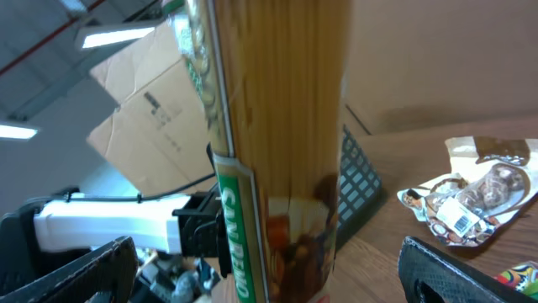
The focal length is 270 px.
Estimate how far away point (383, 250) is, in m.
0.512
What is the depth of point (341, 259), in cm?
57.9
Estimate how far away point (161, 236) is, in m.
0.301
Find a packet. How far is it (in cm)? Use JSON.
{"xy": [467, 201], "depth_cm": 41.5}
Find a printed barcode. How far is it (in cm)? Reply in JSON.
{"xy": [460, 225], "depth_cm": 39.9}
